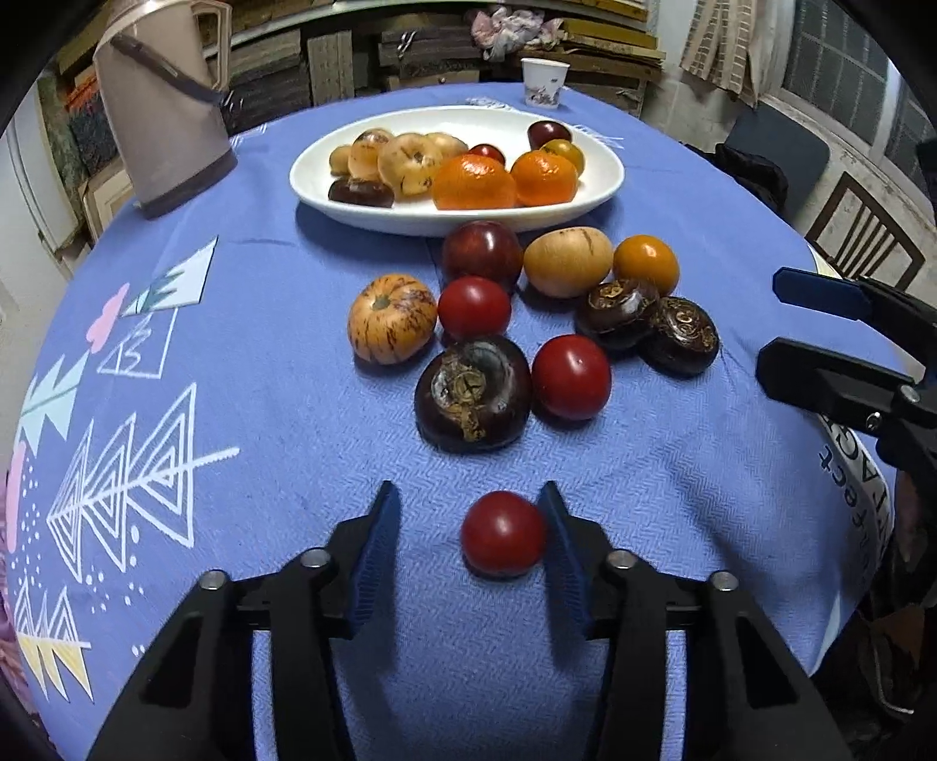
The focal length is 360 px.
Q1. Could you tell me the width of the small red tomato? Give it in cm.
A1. About 2.6 cm.

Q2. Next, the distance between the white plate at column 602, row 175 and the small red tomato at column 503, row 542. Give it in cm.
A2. roughly 27.0 cm

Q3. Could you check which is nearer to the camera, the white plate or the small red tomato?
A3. Going with the small red tomato.

